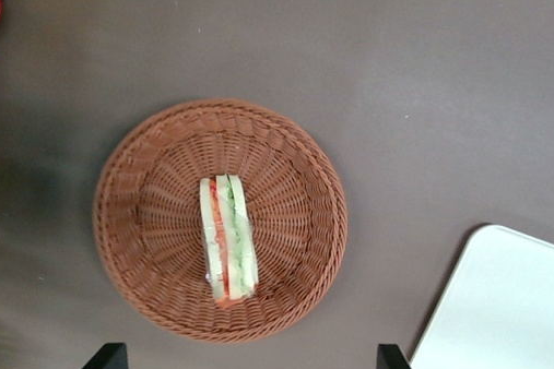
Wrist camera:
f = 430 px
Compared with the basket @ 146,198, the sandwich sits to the right in the photo.
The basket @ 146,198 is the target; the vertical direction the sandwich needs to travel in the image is up.
